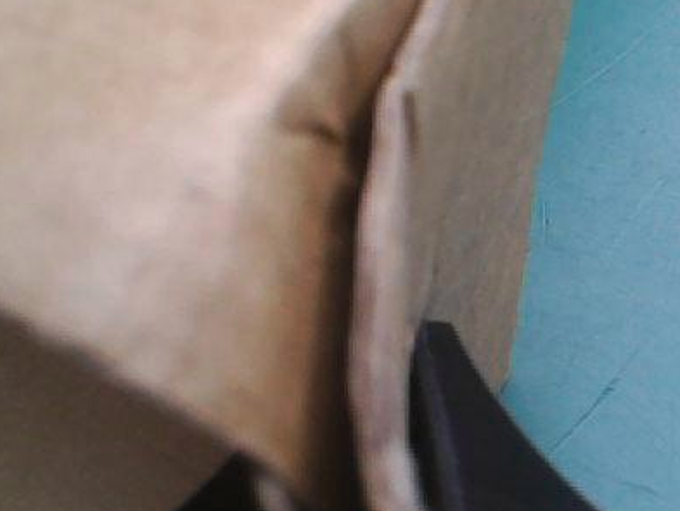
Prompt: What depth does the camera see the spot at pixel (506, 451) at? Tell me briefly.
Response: 0.088 metres from the camera.

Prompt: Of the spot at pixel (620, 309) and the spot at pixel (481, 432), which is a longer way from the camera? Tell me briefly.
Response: I think the spot at pixel (620, 309).

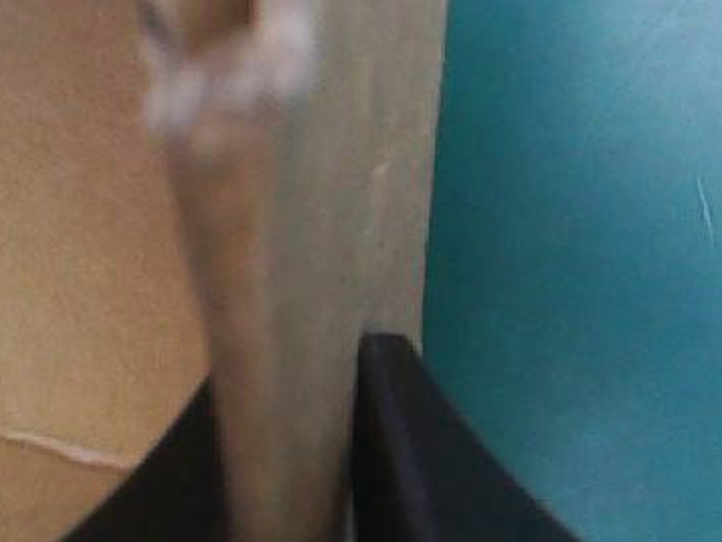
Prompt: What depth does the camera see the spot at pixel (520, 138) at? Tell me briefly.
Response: 0.215 metres from the camera.

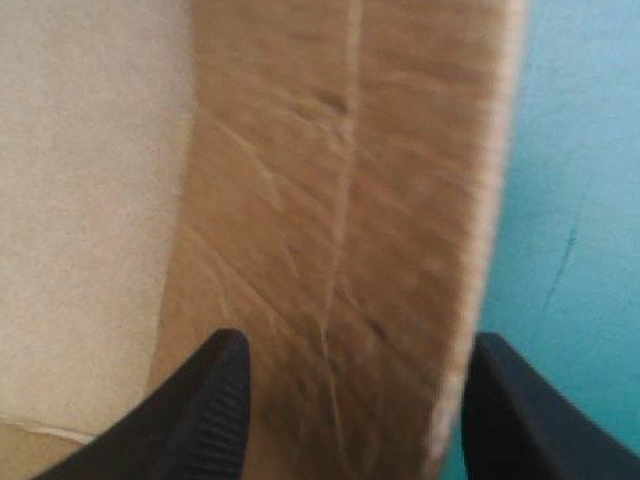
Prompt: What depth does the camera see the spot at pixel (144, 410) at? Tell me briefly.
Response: 0.091 metres from the camera.

